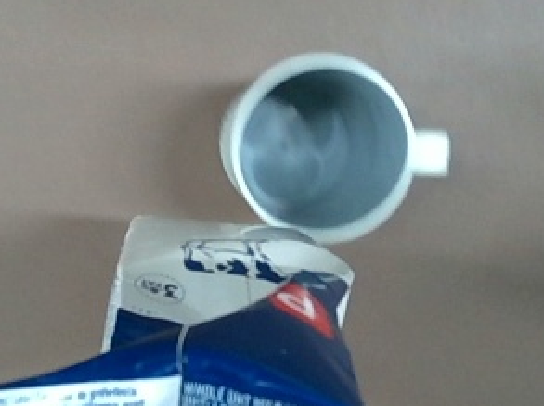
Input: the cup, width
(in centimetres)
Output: 8.3 cm
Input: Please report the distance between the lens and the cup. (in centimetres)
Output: 40.9 cm
